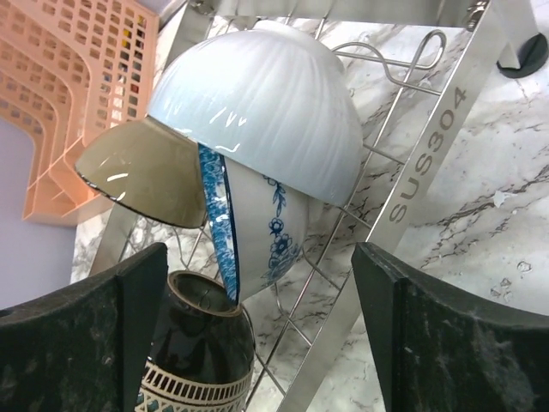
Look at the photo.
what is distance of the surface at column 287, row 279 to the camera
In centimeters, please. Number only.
27.4
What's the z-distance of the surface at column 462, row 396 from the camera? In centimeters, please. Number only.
7.0
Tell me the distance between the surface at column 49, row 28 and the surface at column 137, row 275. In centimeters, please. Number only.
48.5
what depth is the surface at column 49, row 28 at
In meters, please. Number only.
0.439
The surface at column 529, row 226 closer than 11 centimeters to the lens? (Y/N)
N.
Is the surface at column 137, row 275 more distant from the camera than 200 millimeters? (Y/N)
N.
